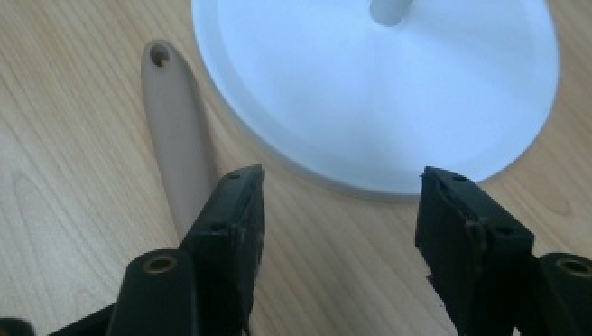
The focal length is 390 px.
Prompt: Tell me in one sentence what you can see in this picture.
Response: A round white disc with a short post and a beige handle with a hole in its end lie on a light wood-grain surface, with two black gripper fingers in the foreground.

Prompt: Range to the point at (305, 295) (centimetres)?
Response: 17.5 centimeters

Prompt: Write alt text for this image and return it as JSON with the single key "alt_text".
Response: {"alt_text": "Black gripper fingers over a light wood-grain surface with a beige handle on the left and a round white disc at the top."}

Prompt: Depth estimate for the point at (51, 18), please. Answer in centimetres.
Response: 20.2 centimeters

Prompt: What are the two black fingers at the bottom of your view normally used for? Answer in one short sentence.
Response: They are used to grip and pick up objects.

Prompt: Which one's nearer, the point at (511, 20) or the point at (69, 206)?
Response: The point at (69, 206)

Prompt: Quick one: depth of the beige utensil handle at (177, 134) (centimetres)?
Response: 18.2 centimeters

